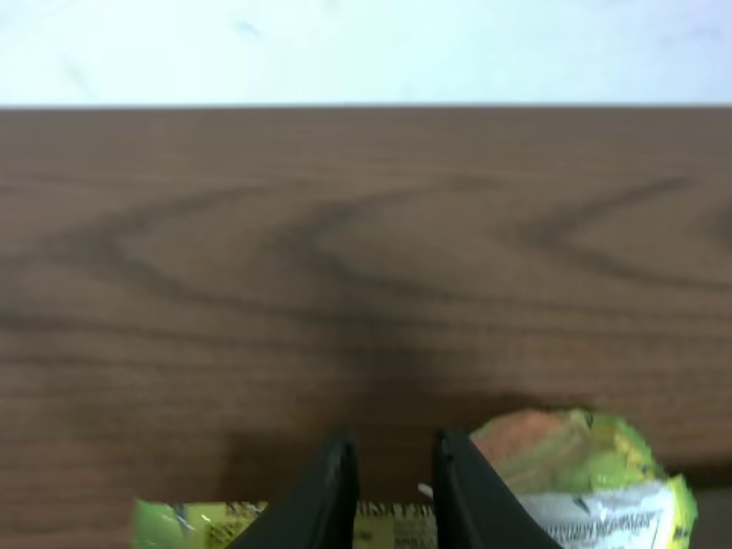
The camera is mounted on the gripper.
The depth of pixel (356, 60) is 253mm.
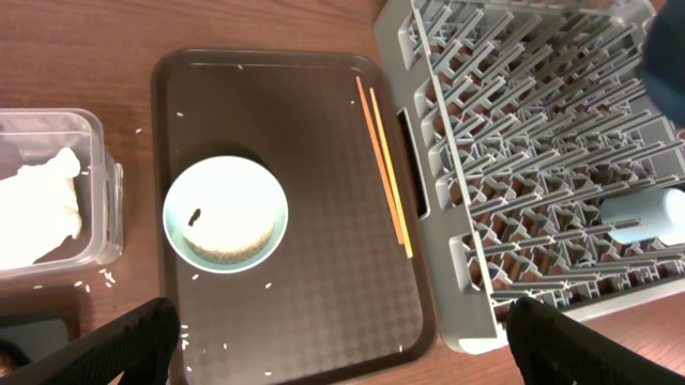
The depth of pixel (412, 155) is 467mm.
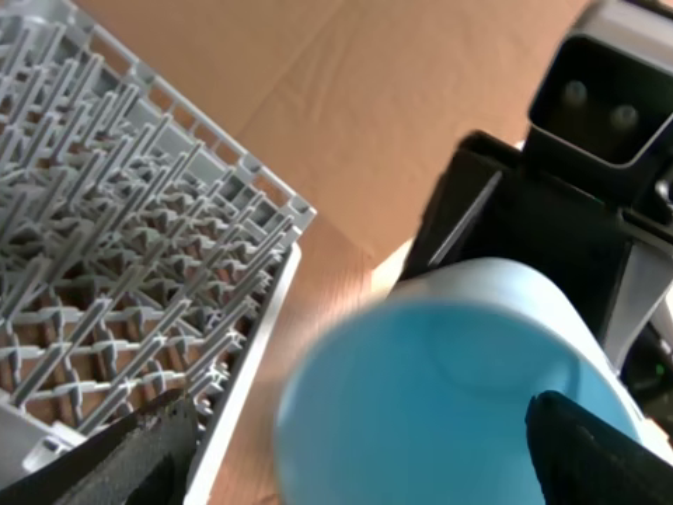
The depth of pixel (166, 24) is 832mm.
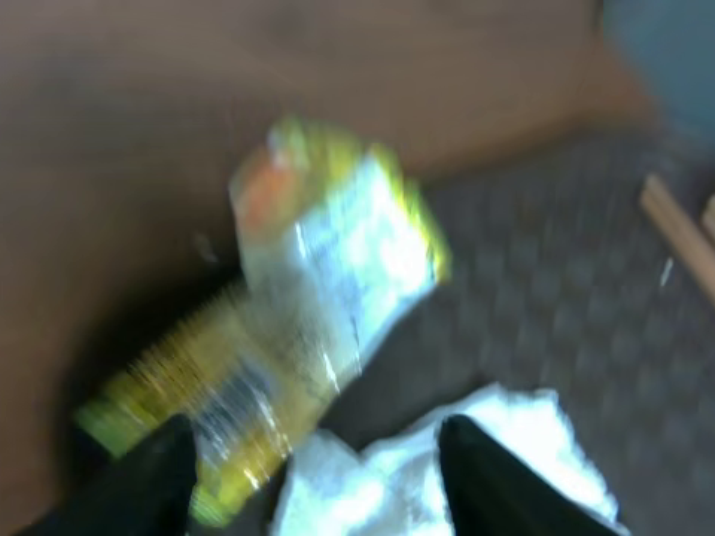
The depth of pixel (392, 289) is 170mm.
